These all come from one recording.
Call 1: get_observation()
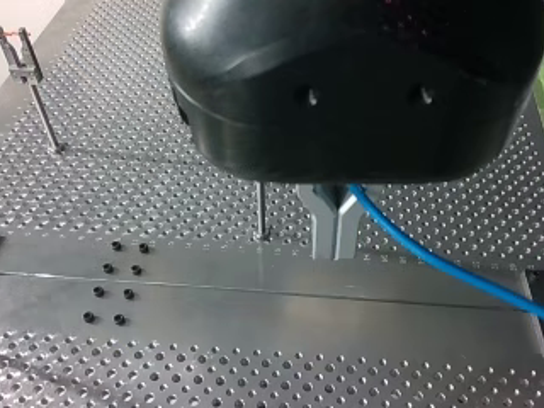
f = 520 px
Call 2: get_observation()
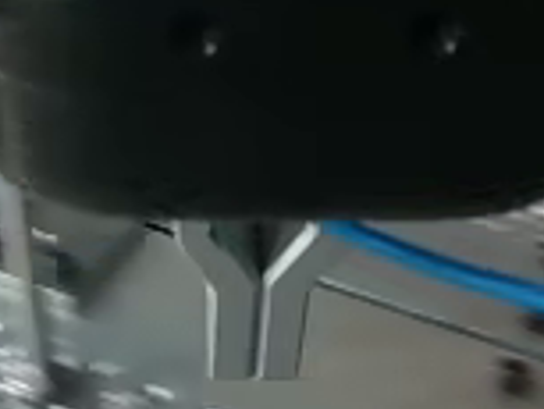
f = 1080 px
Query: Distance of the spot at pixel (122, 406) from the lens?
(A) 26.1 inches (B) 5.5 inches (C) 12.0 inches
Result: (C) 12.0 inches
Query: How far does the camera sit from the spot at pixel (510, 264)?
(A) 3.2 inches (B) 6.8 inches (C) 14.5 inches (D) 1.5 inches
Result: (C) 14.5 inches
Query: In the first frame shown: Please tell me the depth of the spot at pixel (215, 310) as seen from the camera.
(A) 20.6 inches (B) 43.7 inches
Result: (A) 20.6 inches
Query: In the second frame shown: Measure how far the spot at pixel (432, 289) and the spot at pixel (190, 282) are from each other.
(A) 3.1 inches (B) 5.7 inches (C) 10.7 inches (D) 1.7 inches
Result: (A) 3.1 inches
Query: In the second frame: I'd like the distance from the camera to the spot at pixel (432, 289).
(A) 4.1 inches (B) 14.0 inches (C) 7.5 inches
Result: (B) 14.0 inches
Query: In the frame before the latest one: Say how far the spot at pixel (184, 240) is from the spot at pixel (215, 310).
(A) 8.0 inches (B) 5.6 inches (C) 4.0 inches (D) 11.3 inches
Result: (C) 4.0 inches
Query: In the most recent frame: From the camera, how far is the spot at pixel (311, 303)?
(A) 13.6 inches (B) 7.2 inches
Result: (A) 13.6 inches
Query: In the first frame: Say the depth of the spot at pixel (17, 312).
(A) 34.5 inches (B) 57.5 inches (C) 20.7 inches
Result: (C) 20.7 inches
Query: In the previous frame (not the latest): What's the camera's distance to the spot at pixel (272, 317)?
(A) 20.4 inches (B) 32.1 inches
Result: (A) 20.4 inches
